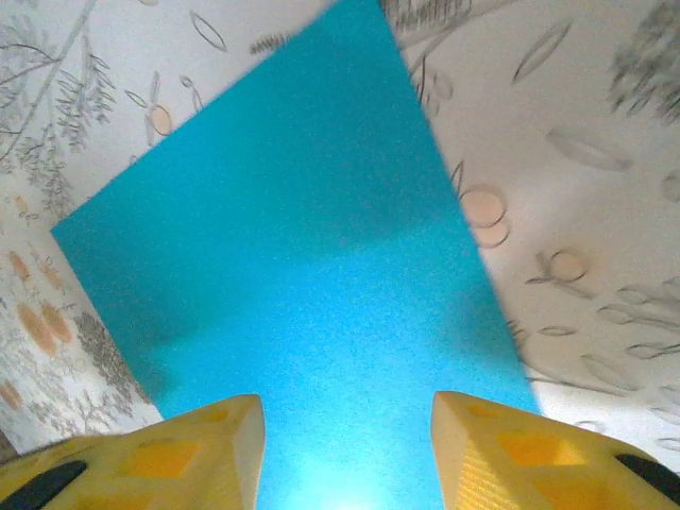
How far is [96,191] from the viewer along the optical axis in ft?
0.537

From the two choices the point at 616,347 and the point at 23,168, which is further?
the point at 23,168

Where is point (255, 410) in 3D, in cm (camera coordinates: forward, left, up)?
(8.6, 1.8, -3.2)

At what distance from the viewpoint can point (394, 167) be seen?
0.093 metres

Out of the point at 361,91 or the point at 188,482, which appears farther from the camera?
the point at 361,91

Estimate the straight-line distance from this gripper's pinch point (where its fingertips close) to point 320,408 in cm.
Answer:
5.6

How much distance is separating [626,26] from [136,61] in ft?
0.401

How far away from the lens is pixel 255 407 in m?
0.085

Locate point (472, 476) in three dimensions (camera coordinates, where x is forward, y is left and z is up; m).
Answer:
(0.068, -0.021, -0.036)

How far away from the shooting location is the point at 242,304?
0.470 feet

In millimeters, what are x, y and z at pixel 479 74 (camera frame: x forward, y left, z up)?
(77, -25, 33)

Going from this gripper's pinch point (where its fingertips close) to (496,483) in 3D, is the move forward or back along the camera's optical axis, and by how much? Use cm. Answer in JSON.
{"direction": "back", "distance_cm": 3.5}

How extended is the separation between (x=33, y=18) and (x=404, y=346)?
162mm

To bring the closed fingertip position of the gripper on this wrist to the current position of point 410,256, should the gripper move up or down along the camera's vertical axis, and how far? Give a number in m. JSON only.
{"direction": "up", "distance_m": 0.035}

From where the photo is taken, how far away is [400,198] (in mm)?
96

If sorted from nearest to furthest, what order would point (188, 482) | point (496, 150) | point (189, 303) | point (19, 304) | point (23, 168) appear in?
point (188, 482), point (496, 150), point (189, 303), point (23, 168), point (19, 304)

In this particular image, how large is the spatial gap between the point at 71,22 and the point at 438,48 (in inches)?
4.76

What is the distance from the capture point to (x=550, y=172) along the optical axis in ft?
0.253

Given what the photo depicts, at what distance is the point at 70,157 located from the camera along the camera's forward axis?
0.164 metres

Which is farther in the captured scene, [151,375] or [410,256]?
[151,375]

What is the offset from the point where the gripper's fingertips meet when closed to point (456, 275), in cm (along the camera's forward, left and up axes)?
(0.3, -2.5, 3.1)

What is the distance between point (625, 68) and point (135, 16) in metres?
0.120

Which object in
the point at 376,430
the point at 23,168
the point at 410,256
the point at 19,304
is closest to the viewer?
the point at 410,256

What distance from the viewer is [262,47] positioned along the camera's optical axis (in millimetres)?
98

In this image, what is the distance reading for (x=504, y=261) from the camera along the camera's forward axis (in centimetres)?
8.9

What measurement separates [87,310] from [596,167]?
0.236 m

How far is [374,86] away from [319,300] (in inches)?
2.44
